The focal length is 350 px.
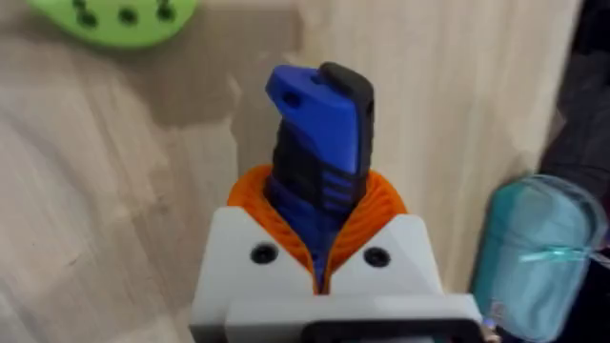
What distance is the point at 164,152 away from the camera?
24.1 cm

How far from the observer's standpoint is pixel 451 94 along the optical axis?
330 mm

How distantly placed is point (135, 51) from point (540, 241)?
42.2 cm

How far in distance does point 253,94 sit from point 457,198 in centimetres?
26.6

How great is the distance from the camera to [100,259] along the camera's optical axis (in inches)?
9.86

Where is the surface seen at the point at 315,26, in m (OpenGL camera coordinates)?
(0.005, 0.102, -0.253)

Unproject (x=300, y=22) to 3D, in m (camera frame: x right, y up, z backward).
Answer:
(-0.006, 0.103, -0.248)

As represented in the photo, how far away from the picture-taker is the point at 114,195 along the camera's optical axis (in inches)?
9.37

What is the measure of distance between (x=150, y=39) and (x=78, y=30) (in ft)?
0.112

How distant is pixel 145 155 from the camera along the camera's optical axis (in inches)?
9.32

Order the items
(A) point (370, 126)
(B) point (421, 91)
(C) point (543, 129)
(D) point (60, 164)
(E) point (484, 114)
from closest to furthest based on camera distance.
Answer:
(A) point (370, 126) < (D) point (60, 164) < (B) point (421, 91) < (E) point (484, 114) < (C) point (543, 129)

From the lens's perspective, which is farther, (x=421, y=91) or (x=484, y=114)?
(x=484, y=114)

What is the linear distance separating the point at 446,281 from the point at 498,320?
8.4 centimetres

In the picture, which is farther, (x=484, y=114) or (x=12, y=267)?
(x=484, y=114)

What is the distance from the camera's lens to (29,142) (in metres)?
0.207

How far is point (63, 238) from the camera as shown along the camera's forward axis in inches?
9.24

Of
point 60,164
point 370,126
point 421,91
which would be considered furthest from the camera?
point 421,91

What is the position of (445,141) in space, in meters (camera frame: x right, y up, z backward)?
(0.137, 0.025, -0.350)

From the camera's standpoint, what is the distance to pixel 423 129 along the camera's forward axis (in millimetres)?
332

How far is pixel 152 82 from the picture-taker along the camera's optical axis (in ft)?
0.730

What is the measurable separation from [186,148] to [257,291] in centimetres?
15.3

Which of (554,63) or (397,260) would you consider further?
(554,63)

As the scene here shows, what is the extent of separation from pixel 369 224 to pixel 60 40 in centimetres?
19.7
